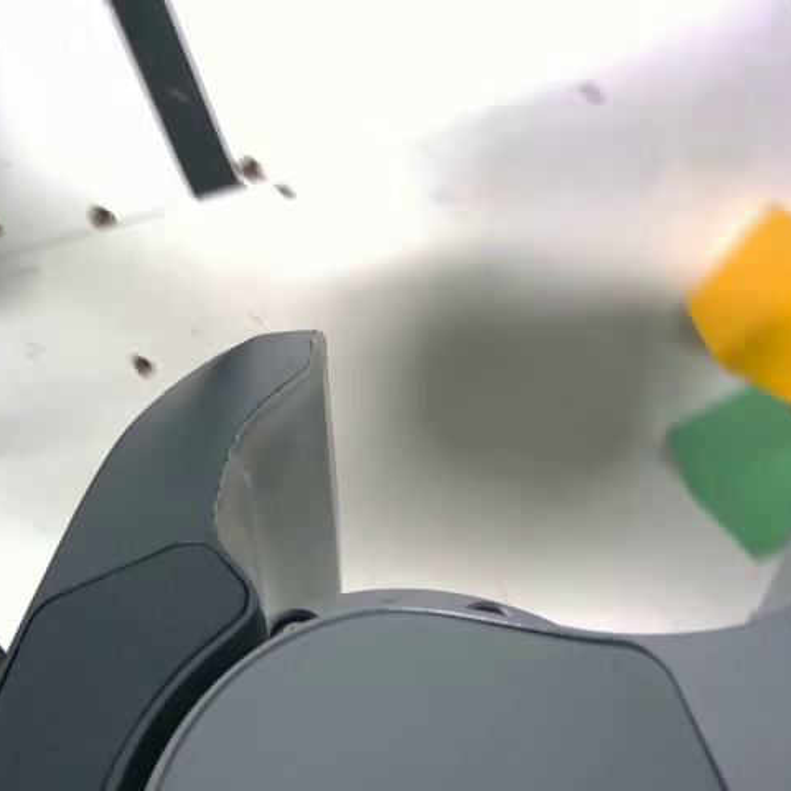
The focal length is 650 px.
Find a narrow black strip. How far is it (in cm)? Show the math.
Pixel: (200, 135)
Opposite edges: (153, 102), (198, 84)
Apparent span = √((198 − 153)² + (102 − 84)²) = 48 px
Physical span ≈ 1.7 cm
Depth = focal length × physical span ÷ apparent span = 650 × 1.7 ÷ 48 = 23.0 cm
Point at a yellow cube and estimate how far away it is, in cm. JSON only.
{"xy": [772, 313], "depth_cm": 17.8}
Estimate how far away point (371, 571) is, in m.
0.331
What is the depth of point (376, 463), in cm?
29.1
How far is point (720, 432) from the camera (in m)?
0.237
